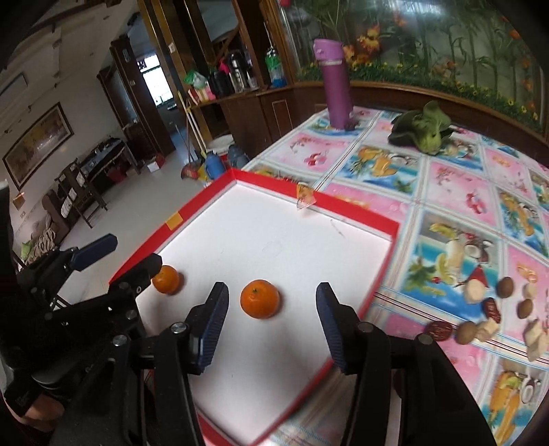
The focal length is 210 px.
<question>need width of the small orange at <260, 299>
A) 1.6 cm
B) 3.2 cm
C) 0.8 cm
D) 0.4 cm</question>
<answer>B</answer>
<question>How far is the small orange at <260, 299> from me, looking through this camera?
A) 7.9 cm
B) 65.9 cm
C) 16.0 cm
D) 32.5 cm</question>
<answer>C</answer>
